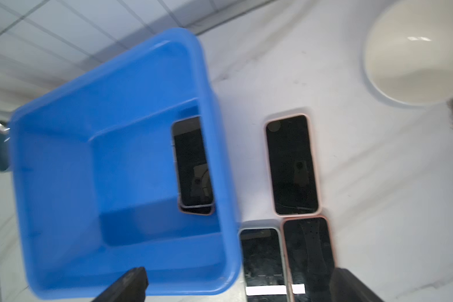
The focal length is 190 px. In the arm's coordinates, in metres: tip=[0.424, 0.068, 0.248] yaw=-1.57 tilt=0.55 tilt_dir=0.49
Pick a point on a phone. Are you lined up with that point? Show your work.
Phone: pixel (287, 131)
Where the gripper would land: (280, 205)
Gap right in the picture ~ 0.012 m
Gap up in the picture ~ 0.111 m
Picture right, in the arm's axes = (cos(yaw), sin(yaw)) = (cos(-1.57), sin(-1.57)) = (0.001, -1.000)
Picture up, in the arm's axes = (-sin(yaw), cos(yaw)) = (1.000, 0.001)
Move = gap right * picture right + gap up * picture up = 0.012 * (0.001, -1.000) + 0.111 * (1.000, 0.001) = (0.111, -0.012) m
Goal = tip + move = (0.424, 0.068) + (0.111, -0.012) = (0.535, 0.056) m
Length of the move = sqrt(0.111**2 + (-0.012)**2) = 0.112 m
Lined up (within 0.02 m)? 0.112 >= 0.02, so no
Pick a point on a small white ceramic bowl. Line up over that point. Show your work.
Small white ceramic bowl: pixel (429, 49)
Where the gripper would land: (280, 205)
Gap right in the picture ~ 0.202 m
Gap up in the picture ~ 0.208 m
Picture right, in the arm's axes = (cos(yaw), sin(yaw)) = (cos(-1.57), sin(-1.57)) = (0.001, -1.000)
Picture up, in the arm's axes = (-sin(yaw), cos(yaw)) = (1.000, 0.001)
Move = gap right * picture right + gap up * picture up = 0.202 * (0.001, -1.000) + 0.208 * (1.000, 0.001) = (0.208, -0.202) m
Goal = tip + move = (0.424, 0.068) + (0.208, -0.202) = (0.632, -0.134) m
Length of the move = sqrt(0.208**2 + (-0.202)**2) = 0.290 m
Lined up already (within 0.02 m)? 0.290 >= 0.02, so no
